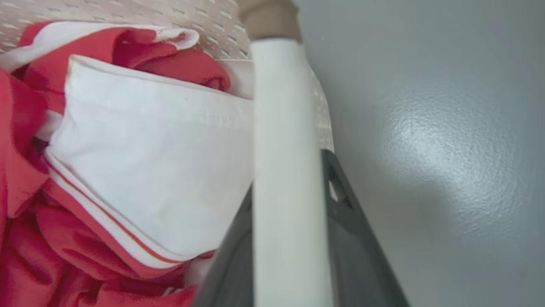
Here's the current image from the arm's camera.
(1) Distance of the surface at (47, 118) relative to the surface at (84, 167)? Tell me briefly.
Solution: It comes to 0.029 m.
(2) How far is the surface at (84, 167) from where the picture was taken? Tell me briefly.
Solution: Roughly 0.139 m.
(3) Work out whether the surface at (200, 181) or the surface at (474, 193) is the more distant one. Tell me briefly.
Solution: That's the surface at (474, 193).
(4) Please tell me whether the surface at (47, 118) or the surface at (531, 305) is farther from the camera. Tell me briefly.
Solution: The surface at (531, 305).
